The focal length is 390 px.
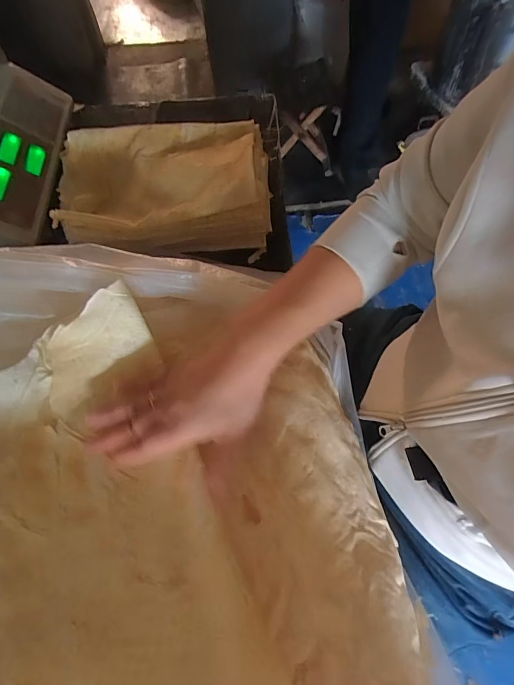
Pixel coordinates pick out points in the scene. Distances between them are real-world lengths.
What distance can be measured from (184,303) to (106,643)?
11.76 inches

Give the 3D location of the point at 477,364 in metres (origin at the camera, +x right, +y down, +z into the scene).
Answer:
(0.153, 0.015, 0.274)

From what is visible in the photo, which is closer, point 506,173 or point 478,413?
point 506,173

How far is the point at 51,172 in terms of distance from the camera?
58.5 centimetres

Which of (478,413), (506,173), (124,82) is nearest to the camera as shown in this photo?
(506,173)

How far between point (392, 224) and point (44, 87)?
654mm

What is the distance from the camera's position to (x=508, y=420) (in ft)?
0.817

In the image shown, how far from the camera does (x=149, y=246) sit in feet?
1.727

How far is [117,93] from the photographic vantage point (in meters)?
1.950

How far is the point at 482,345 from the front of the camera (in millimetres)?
273

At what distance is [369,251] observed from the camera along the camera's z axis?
1.144 ft

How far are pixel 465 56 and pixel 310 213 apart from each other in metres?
0.843

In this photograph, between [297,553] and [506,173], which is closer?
[506,173]

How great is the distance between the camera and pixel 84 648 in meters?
0.306

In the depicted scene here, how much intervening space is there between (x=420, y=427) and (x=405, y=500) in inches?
5.65

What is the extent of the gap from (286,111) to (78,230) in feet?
4.704

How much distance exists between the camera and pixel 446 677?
1.131ft

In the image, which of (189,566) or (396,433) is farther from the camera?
(396,433)

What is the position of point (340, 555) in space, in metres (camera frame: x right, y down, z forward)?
(0.073, 0.184, 0.341)

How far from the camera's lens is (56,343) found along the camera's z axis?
0.387m

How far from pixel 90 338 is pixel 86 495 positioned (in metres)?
0.147

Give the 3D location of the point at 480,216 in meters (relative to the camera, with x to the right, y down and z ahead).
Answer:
(0.142, -0.080, 0.251)

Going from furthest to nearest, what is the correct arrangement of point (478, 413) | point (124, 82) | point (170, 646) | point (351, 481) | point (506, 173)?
point (124, 82)
point (351, 481)
point (170, 646)
point (478, 413)
point (506, 173)
